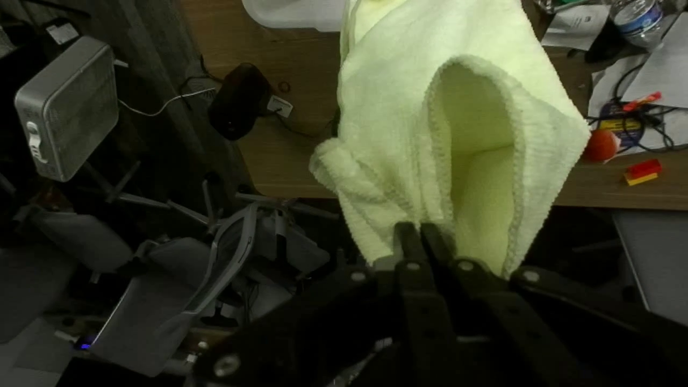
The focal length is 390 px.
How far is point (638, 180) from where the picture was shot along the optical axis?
1014 millimetres

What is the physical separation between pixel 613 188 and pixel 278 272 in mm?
1229

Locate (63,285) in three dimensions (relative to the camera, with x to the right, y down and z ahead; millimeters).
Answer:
(-1601, 511, 2242)

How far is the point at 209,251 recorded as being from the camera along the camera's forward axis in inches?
84.09

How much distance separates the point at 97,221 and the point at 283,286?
3.858ft

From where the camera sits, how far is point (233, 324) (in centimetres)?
244.4

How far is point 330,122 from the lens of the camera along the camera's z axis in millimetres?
1070

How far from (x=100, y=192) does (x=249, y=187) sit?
0.980 metres

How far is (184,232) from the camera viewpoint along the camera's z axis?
2.843 metres

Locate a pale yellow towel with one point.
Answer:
(387, 102)

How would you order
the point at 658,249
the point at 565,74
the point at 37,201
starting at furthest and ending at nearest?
the point at 37,201, the point at 658,249, the point at 565,74

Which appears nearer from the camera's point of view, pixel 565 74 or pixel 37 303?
pixel 565 74

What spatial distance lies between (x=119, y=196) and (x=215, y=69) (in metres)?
1.881

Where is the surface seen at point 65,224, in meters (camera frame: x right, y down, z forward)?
(-1.482, 0.151, 2.087)

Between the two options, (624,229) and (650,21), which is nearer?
(650,21)

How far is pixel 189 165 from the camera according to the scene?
2409 millimetres

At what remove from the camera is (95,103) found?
189.1cm

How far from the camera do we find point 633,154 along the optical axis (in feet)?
3.283
